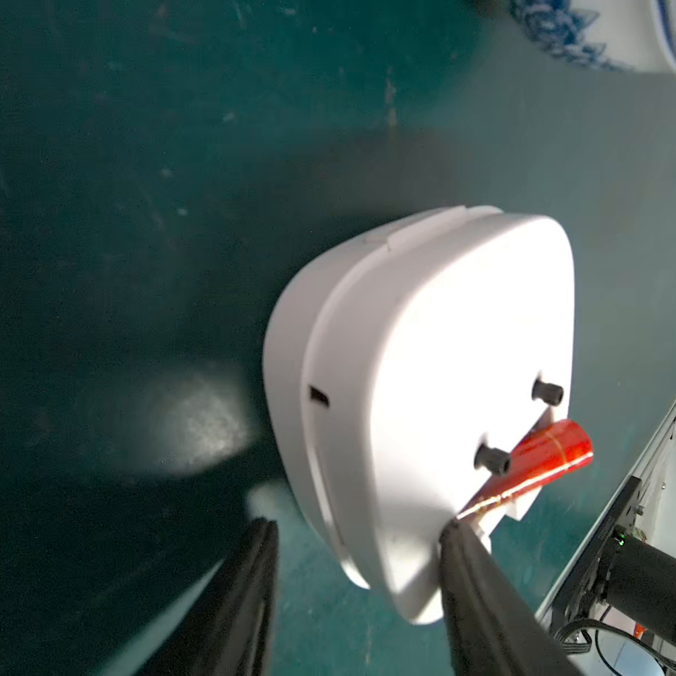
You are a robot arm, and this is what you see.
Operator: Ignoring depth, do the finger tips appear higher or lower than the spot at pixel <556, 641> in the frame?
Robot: higher
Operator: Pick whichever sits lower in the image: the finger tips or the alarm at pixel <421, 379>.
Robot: the finger tips
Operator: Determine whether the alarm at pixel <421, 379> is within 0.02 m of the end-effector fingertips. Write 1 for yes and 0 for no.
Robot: 0
